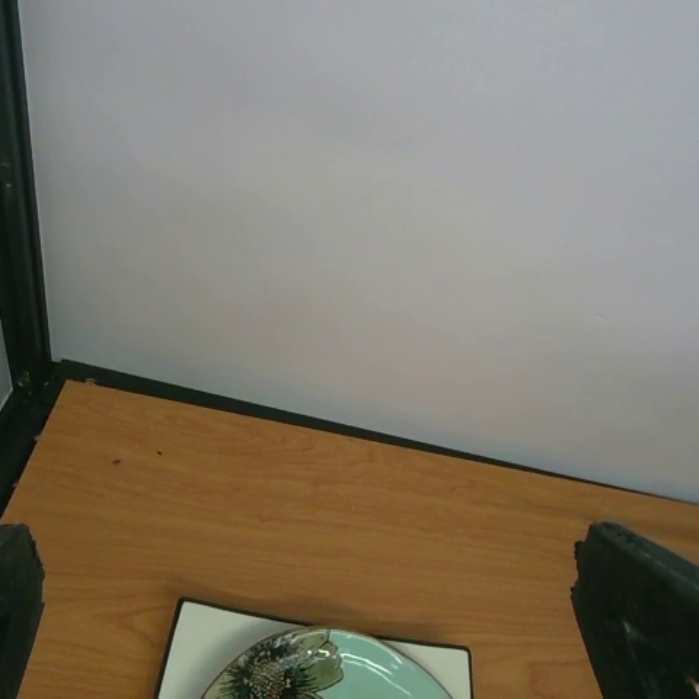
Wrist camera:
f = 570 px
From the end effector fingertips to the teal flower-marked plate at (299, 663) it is 33.1 cm.
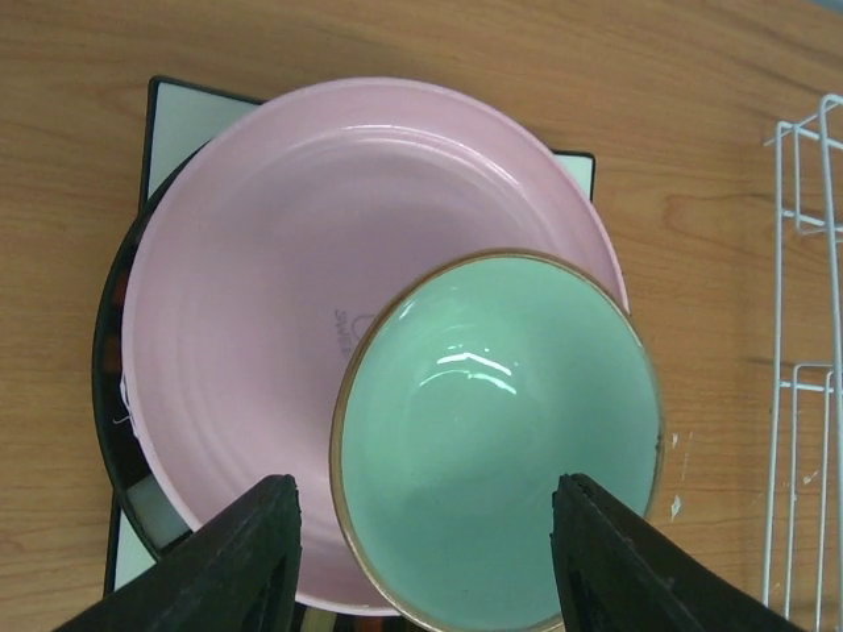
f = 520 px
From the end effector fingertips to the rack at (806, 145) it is 43.9 cm.
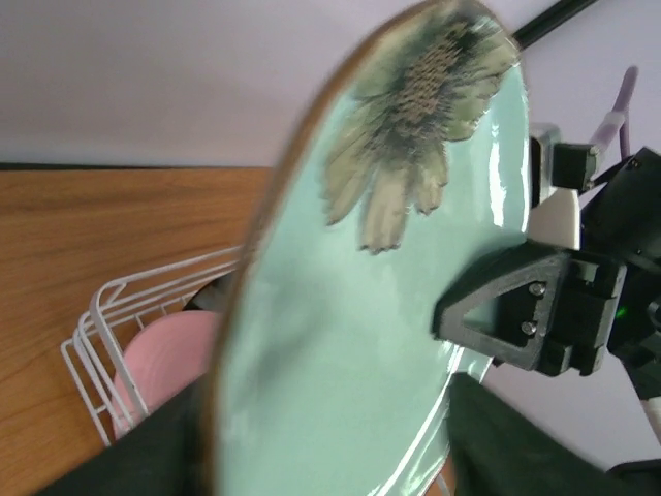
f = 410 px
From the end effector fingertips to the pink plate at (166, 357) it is 26.2 cm.
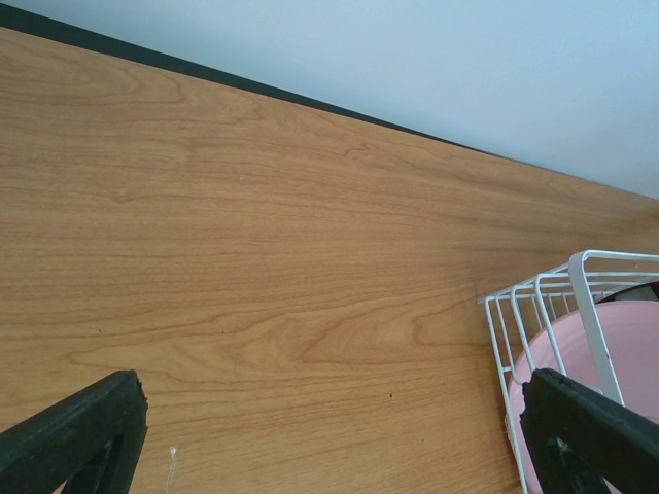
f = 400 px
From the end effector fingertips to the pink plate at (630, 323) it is 29.4 cm.
